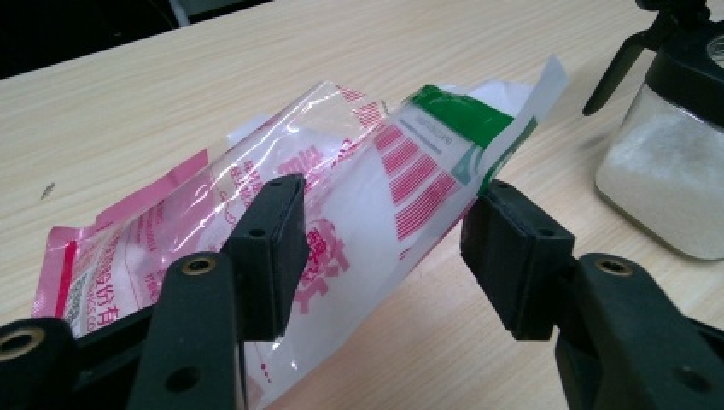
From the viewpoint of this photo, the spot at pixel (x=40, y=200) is 0.24 m away.
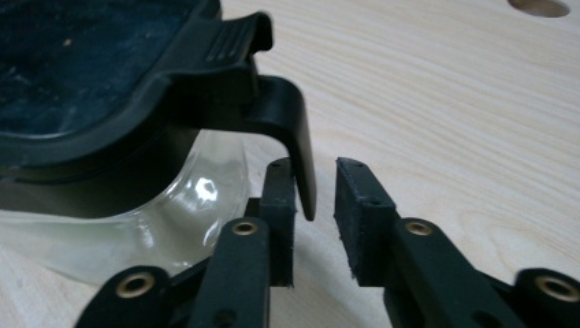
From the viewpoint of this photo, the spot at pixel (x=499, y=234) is 0.13 m away.
